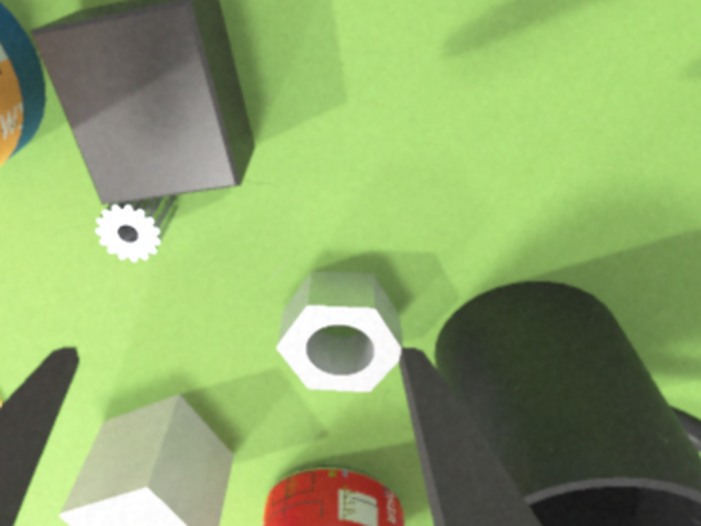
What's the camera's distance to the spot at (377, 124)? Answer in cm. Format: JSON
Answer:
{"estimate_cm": 17.4}
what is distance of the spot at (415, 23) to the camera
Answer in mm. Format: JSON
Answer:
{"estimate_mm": 156}
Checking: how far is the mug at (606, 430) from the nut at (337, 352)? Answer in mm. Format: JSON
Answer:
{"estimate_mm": 94}
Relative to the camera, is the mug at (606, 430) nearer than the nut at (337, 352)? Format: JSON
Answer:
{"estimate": true}
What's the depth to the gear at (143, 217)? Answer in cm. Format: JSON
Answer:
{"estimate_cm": 16.8}
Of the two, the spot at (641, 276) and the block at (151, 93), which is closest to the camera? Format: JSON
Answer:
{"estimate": "block at (151, 93)"}
